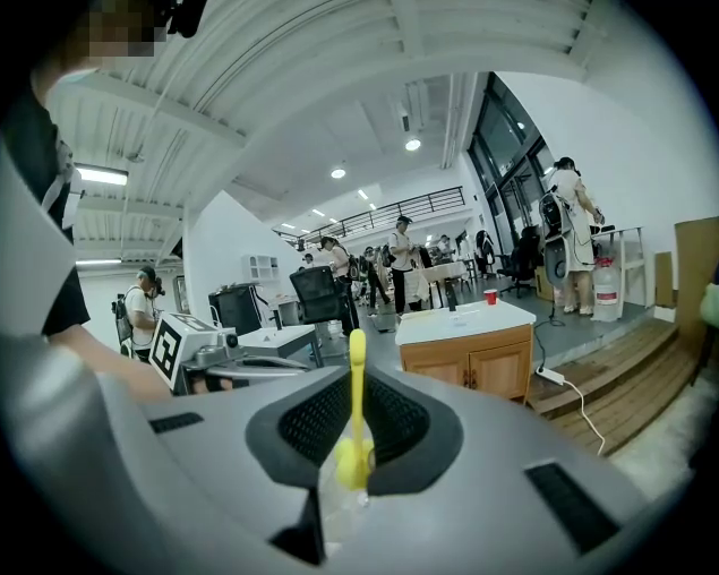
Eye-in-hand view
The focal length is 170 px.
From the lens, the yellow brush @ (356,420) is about 0.10 m away.
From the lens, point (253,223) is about 3.91 m away.
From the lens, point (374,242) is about 6.81 m away.
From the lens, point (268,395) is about 0.07 m away.
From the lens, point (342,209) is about 7.27 m away.
